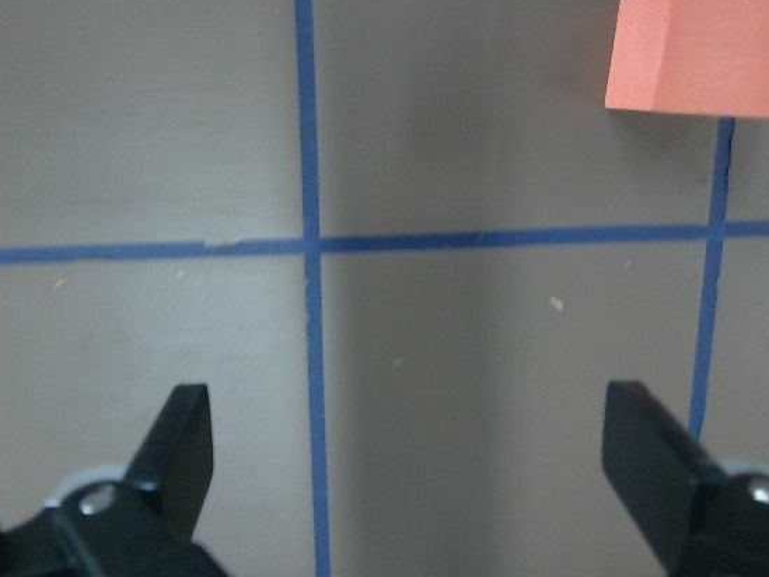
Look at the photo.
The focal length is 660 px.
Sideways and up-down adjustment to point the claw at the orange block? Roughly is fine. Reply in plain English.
That's 143 mm to the right and 97 mm up.
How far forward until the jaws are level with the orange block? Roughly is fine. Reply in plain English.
169 mm from the fingertips.
